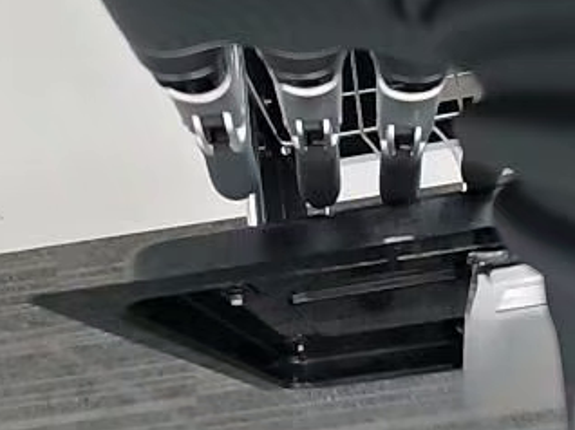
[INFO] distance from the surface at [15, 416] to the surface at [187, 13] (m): 0.868
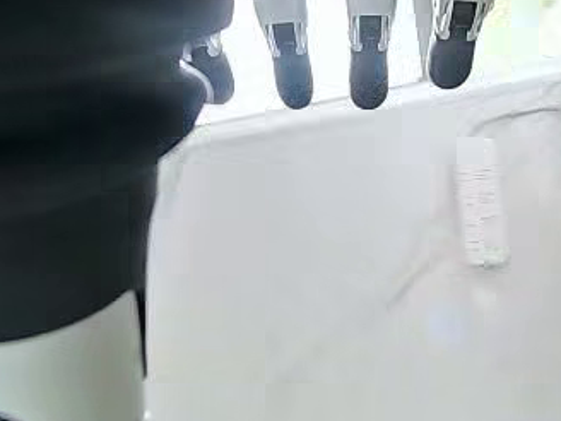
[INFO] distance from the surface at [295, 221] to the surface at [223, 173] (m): 0.161
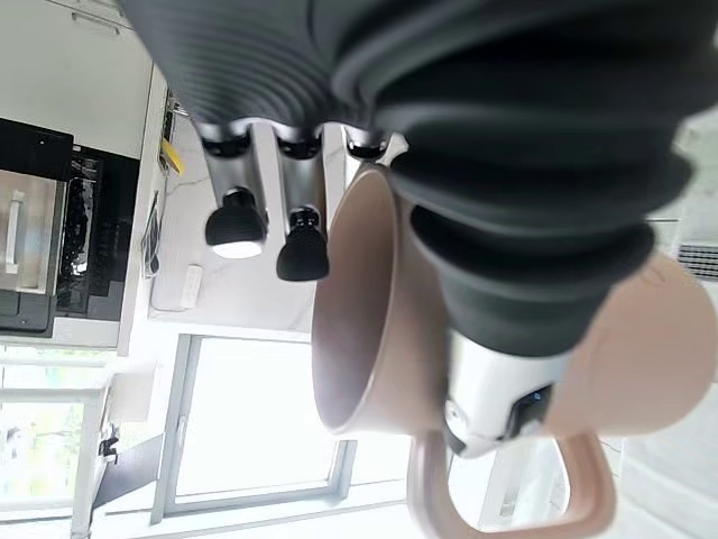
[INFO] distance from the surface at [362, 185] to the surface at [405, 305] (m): 0.068
